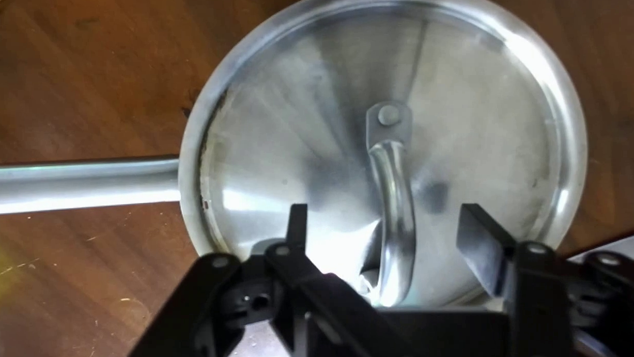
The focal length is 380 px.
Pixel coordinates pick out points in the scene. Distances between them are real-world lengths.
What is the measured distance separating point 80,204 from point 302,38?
0.132m

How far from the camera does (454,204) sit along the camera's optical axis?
0.593ft

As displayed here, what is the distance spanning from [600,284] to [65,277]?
0.354 meters

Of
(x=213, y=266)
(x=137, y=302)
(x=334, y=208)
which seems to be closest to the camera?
(x=213, y=266)

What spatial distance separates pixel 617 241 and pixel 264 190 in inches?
11.21

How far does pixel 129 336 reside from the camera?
1.098 feet

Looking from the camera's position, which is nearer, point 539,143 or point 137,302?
point 539,143

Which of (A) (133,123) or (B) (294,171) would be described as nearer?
(B) (294,171)

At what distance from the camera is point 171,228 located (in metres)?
0.291

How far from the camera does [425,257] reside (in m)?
0.192

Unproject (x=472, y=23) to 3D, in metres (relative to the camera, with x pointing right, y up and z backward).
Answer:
(0.060, 0.060, -0.148)

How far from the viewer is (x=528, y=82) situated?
0.157 m

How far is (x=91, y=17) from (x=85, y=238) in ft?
0.538

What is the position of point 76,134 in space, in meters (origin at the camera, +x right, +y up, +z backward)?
(-0.166, 0.030, -0.261)

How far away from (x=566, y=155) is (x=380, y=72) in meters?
0.090

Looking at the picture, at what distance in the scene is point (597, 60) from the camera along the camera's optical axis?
0.245 m

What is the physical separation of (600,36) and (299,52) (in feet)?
0.678

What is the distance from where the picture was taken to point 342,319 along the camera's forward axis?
83 millimetres

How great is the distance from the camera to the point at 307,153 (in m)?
0.170

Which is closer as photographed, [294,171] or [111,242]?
[294,171]

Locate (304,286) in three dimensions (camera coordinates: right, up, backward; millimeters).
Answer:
(-3, -27, -96)

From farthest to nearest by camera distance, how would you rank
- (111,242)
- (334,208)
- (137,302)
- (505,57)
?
(137,302)
(111,242)
(334,208)
(505,57)

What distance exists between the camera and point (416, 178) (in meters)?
0.175
